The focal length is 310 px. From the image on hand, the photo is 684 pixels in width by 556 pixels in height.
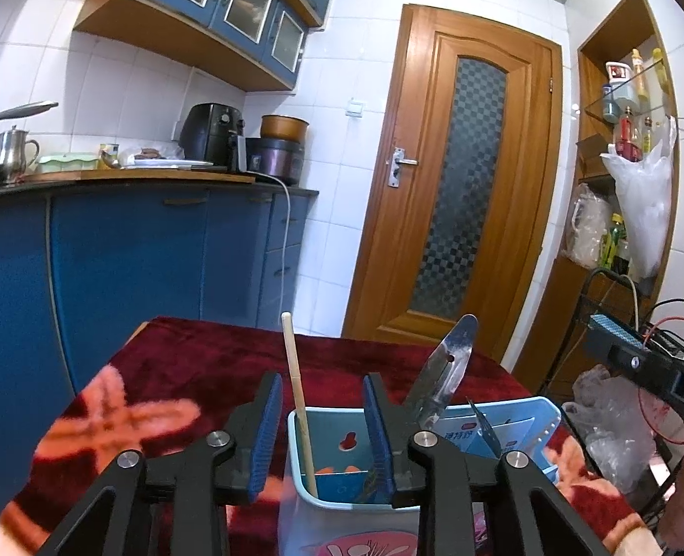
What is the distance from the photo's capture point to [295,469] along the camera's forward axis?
0.340 ft

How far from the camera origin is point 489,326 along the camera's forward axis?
1.377 m

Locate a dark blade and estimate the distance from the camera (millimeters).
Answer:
(483,427), 162 millimeters

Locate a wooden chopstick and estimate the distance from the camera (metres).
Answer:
(296, 388), 0.137 metres

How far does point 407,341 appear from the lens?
145.6 cm

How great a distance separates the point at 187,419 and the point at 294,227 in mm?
1231

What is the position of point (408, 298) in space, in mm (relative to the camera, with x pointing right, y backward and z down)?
(313, -1424, 95)

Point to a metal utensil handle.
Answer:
(446,363)

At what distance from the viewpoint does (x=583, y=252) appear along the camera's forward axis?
0.937m

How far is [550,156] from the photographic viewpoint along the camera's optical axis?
3.736 feet

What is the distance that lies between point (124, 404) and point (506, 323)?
1.537m

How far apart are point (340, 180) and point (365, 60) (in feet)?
2.171

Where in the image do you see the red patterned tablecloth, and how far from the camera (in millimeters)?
[193,357], 317 millimeters

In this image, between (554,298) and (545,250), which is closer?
(554,298)

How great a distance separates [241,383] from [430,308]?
125.0cm

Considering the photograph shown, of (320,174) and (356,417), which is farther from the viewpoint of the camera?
(320,174)

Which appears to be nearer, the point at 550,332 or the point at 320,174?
the point at 550,332

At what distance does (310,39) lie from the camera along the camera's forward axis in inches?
50.89

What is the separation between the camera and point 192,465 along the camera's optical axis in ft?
0.212

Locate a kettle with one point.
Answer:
(8, 154)

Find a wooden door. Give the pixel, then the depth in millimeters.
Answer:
(461, 199), 1283 millimeters

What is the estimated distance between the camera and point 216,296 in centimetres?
93.1

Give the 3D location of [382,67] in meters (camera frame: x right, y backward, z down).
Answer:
(0.211, -1.256, -1.048)
